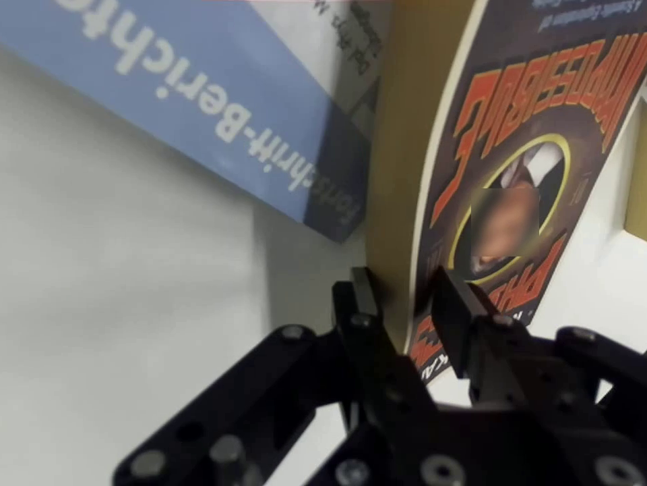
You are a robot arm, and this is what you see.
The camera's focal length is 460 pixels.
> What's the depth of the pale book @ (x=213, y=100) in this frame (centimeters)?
9.8 cm.
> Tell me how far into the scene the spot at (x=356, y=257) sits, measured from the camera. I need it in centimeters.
18.5 cm.
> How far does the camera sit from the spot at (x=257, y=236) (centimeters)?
15.4 cm.
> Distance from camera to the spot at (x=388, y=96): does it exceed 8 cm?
Yes.
